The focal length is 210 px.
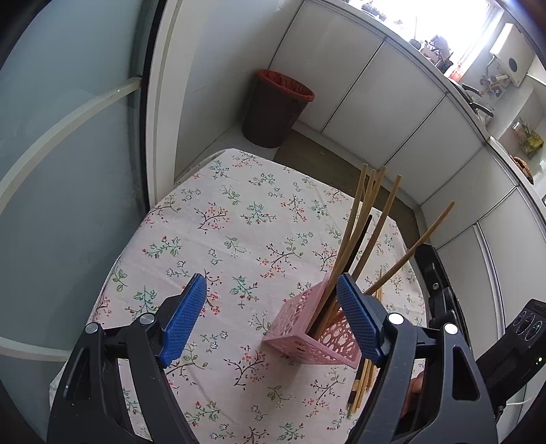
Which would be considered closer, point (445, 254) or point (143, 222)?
point (143, 222)

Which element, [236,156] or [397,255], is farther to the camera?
[397,255]

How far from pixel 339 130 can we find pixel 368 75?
1.138ft

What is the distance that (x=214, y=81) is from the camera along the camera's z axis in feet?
1.599

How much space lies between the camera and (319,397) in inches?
8.37

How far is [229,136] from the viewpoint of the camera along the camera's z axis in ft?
2.824

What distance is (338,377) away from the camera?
0.780 ft

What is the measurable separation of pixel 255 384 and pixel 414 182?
4.225 ft

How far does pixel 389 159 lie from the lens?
39.74 inches

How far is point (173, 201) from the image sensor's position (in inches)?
11.46

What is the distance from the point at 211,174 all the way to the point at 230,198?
58mm

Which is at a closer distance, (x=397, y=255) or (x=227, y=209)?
(x=227, y=209)

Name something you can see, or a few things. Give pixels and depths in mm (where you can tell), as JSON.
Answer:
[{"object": "floral tablecloth", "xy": [239, 219], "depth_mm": 326}, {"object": "red liner", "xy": [288, 85]}, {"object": "pink perforated basket", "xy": [307, 338], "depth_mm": 159}, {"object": "glass door", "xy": [68, 137]}]

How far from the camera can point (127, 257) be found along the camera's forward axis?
0.221m

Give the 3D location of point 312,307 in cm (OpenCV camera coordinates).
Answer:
(3.6, 7.6, 18.0)

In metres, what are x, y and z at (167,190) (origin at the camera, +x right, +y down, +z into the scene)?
(-0.183, -0.058, 0.329)

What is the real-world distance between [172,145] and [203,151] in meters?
0.525

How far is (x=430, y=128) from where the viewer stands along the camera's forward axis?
77.9 cm
